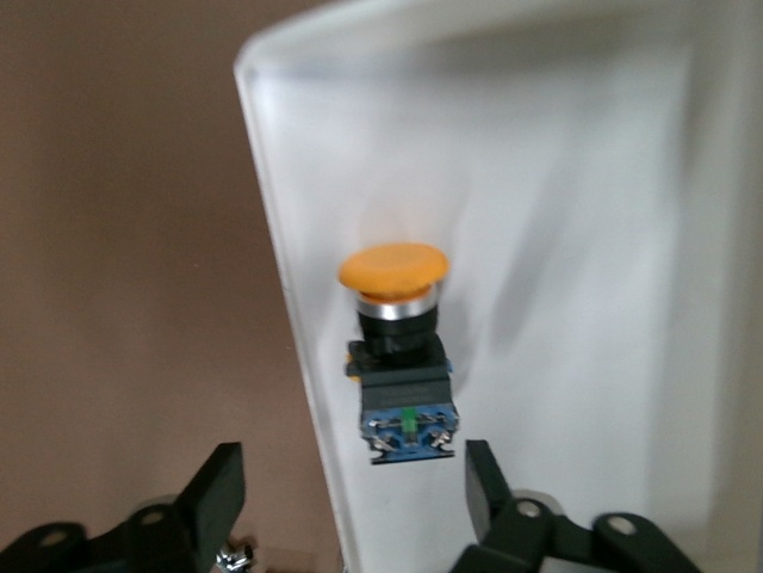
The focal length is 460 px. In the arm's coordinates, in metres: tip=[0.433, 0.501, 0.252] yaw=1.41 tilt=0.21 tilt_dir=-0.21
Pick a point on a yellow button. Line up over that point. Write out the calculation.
Yellow button: pixel (396, 271)
Going straight down, the gripper lands at: (355, 440)
Offset right in the image ~ 0.015 m
Offset up in the image ~ 0.063 m
Image right, in the arm's axes = (cos(yaw), sin(yaw)) = (cos(1.41), sin(1.41)) = (0.160, 0.987)
Image up, in the arm's axes = (-sin(yaw), cos(yaw)) = (-0.987, 0.160)
Move = offset right * image right + offset up * image up = 0.015 * (0.160, 0.987) + 0.063 * (-0.987, 0.160) = (-0.060, 0.025) m
New position = tip + move = (0.433, 0.501) + (-0.060, 0.025) = (0.373, 0.526) m
Length of the move = sqrt((-0.060)**2 + 0.025**2) = 0.065 m
Lined up to begin with (within 0.02 m)? 0.065 >= 0.02, so no
